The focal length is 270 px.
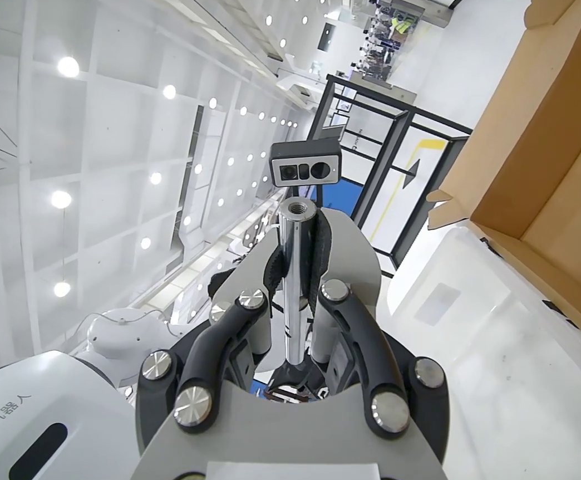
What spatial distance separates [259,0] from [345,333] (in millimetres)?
5050

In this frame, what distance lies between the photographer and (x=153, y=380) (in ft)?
0.233

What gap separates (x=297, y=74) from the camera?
4796mm

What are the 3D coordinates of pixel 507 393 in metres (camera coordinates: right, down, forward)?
(0.219, 0.157, 0.252)

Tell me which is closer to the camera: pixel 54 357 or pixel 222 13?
pixel 54 357

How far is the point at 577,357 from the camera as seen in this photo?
0.118 meters

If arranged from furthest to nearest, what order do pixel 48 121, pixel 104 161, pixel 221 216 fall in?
pixel 221 216
pixel 104 161
pixel 48 121

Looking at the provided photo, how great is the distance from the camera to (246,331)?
0.082 metres

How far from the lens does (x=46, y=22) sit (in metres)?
2.113

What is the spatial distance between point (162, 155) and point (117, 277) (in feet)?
6.318

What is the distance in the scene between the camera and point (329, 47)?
441.4 centimetres

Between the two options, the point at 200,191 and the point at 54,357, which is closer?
the point at 54,357

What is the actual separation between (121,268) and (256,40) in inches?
167.00

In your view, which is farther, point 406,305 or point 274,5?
point 274,5

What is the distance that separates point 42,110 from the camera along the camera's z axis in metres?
2.453

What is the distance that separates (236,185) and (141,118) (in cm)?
231.6

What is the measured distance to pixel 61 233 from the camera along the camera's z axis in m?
3.167

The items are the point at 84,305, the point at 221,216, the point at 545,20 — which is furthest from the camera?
the point at 221,216

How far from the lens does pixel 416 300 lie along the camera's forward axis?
1.092 feet

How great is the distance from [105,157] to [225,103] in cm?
209.8

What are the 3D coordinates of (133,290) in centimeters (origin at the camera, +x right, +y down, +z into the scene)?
(-249.0, 78.8, 452.2)

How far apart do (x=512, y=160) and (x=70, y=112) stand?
11.961 feet

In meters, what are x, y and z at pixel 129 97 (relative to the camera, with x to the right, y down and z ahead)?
(-1.895, -1.685, 3.106)
